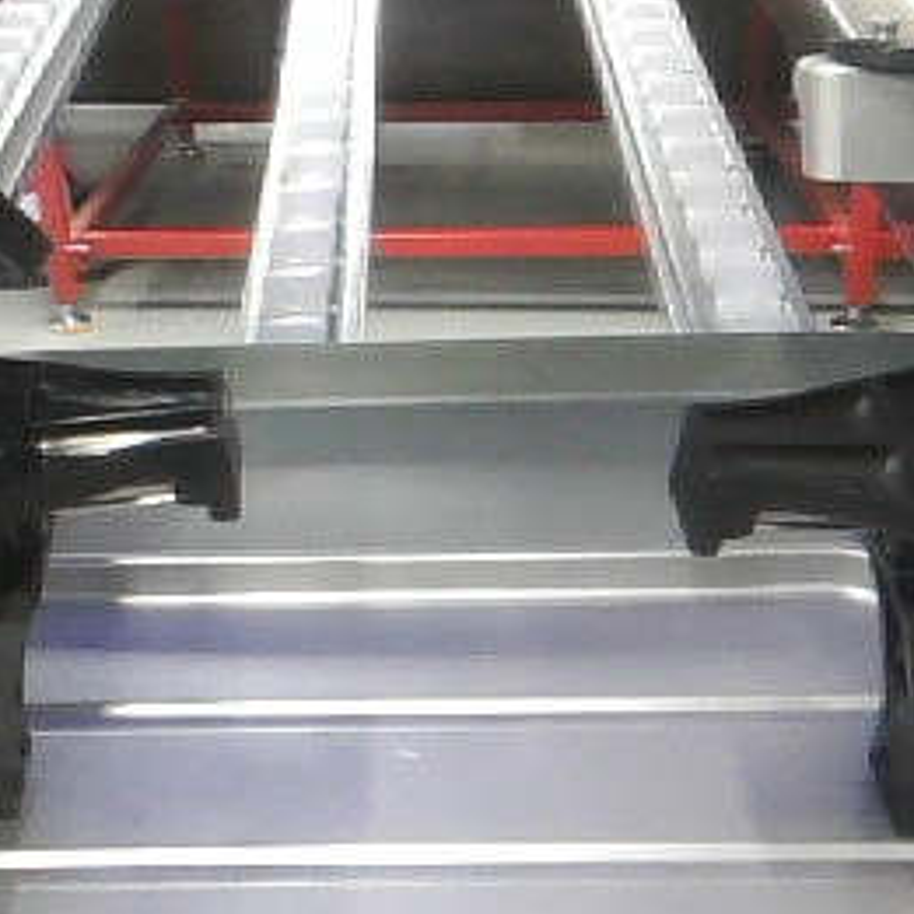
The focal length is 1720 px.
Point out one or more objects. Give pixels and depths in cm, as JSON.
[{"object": "silver metal tray", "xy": [257, 800], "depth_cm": 35.6}, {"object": "red steel support frame", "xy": [824, 187], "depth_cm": 33.3}]
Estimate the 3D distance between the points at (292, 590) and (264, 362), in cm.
10.6
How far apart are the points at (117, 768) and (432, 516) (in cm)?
12.2
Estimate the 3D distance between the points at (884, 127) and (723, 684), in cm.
12.5
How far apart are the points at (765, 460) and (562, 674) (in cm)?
11.2
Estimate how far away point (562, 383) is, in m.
0.495
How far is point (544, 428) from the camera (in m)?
0.484
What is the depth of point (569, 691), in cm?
38.2
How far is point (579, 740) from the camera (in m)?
0.368
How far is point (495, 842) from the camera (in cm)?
34.4
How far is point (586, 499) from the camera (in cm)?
45.1
